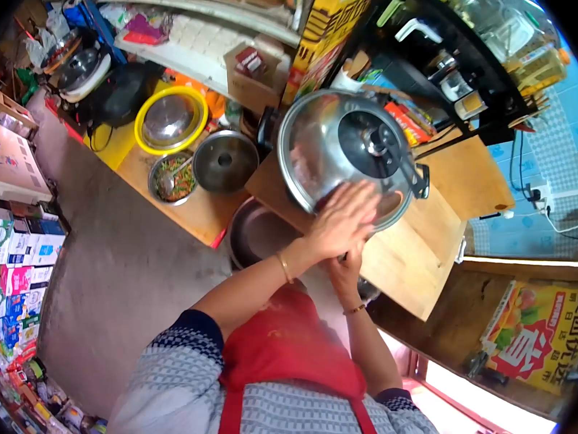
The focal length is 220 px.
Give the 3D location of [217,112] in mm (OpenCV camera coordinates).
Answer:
(-305, -458, 857)

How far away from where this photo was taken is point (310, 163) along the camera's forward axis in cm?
45.7

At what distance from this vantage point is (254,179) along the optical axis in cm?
65.2

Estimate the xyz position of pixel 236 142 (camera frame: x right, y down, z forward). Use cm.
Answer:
(-20.0, -28.8, 80.8)

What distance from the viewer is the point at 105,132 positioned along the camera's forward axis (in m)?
0.71

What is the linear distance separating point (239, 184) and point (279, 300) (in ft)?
1.59

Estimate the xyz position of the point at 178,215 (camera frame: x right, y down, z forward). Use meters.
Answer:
(-0.424, -0.010, 0.783)

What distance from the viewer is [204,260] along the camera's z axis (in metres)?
1.29

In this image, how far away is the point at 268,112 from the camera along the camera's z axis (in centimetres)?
45.8

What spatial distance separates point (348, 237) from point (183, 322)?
29.4cm

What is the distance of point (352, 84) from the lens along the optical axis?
1.933ft

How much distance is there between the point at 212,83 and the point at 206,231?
0.54 metres

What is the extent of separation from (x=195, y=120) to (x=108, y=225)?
1.28 metres

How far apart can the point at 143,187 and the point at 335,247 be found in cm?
82.2

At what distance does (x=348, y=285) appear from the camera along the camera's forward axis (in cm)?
40.4

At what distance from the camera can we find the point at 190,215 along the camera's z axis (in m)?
0.79

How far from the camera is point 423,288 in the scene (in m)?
0.75

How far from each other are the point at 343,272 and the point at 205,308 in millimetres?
255
